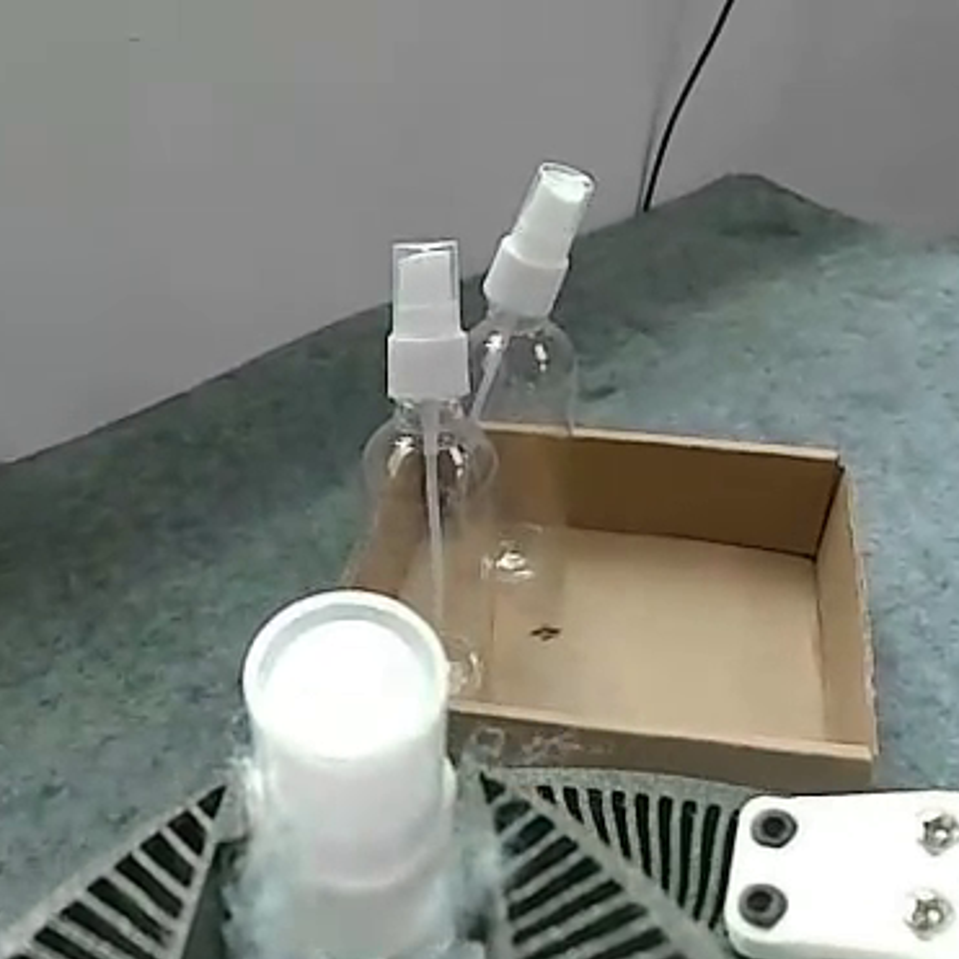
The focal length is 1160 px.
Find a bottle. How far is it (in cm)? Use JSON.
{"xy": [430, 458], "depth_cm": 32.8}
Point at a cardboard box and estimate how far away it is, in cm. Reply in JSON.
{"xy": [701, 647], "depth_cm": 39.1}
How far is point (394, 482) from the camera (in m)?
0.340
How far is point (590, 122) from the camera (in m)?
0.625
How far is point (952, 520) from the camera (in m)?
0.433
